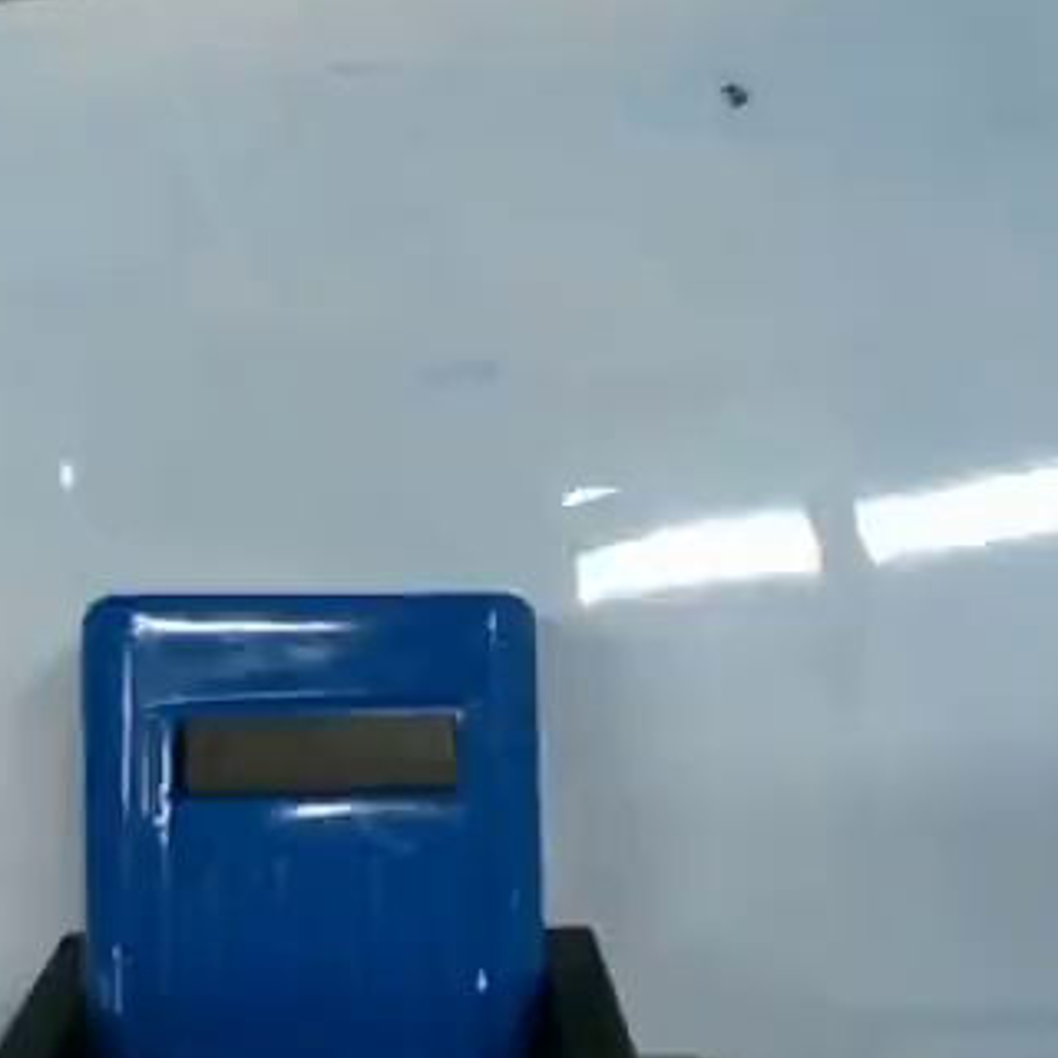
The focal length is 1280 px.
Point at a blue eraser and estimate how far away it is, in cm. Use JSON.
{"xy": [312, 765], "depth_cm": 13.1}
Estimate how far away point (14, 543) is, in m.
0.182
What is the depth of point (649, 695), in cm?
16.9
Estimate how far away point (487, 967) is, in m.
0.129
